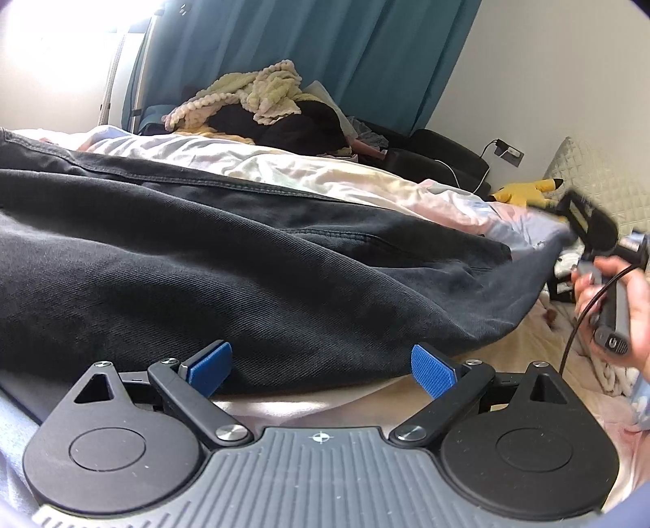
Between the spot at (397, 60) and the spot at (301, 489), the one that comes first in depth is the spot at (301, 489).
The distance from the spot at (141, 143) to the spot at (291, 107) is 31.8 inches.
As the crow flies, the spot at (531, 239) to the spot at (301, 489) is 32.7 inches.
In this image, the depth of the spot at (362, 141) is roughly 55.3 inches.
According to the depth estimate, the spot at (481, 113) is 54.0 inches from the camera.
